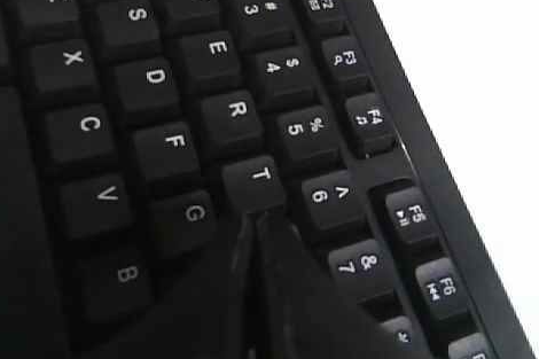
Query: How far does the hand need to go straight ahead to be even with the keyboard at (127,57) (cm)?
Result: About 4.7 cm
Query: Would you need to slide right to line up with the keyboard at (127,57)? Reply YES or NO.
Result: NO
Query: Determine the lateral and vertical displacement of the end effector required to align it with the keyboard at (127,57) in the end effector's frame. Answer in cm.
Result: Left by 3.2 cm; up by 3.8 cm
